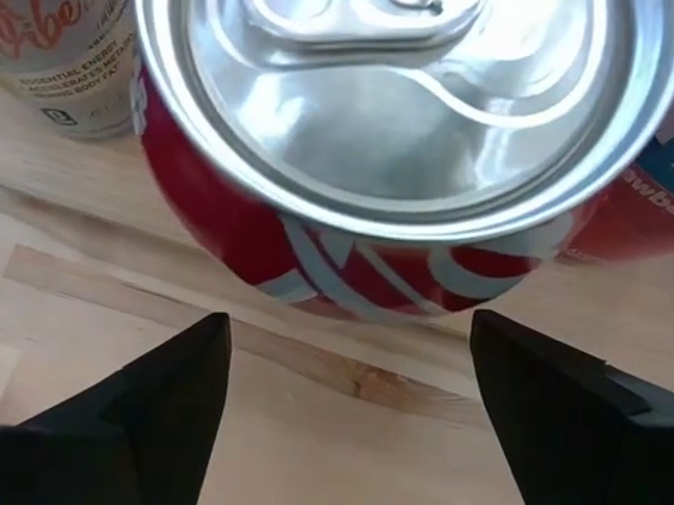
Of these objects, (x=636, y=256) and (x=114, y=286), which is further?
(x=114, y=286)

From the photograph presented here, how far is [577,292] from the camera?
17.1cm

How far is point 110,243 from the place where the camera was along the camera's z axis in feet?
0.666

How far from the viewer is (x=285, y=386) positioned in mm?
199

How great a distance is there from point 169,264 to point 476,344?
148 mm

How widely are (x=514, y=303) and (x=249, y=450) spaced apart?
125 millimetres

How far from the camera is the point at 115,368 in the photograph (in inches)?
7.64

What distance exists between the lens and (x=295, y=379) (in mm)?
200

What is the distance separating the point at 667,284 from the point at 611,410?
5.46 inches

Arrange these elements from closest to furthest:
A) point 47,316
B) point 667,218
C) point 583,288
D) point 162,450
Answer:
1. point 162,450
2. point 667,218
3. point 583,288
4. point 47,316

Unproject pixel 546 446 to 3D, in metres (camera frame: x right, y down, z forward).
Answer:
(0.035, 0.033, 0.079)

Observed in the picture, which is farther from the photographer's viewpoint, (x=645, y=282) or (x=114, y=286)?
(x=114, y=286)

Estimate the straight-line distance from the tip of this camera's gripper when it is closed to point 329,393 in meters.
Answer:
0.100

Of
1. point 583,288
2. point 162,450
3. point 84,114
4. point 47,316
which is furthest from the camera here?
point 47,316

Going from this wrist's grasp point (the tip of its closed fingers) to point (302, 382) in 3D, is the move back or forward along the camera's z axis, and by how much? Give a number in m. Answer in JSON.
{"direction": "forward", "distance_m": 0.091}

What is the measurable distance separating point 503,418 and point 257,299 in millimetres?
133

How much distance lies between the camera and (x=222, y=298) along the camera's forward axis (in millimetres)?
203

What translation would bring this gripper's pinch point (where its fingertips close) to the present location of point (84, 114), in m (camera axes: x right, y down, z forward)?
(-0.086, -0.065, 0.033)

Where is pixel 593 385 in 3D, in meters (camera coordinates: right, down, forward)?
(0.039, 0.020, 0.070)

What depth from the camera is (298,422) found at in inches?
7.76

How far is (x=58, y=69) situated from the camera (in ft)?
0.390

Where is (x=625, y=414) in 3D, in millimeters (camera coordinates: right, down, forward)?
(38, 22, 62)

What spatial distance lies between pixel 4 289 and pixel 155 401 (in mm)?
181

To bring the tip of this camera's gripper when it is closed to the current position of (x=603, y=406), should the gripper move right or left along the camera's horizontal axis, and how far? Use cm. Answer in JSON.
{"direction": "right", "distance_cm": 3.4}

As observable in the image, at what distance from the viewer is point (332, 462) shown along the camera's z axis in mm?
196

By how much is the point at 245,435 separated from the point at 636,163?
17.1 centimetres

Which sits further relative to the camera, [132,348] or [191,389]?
[132,348]
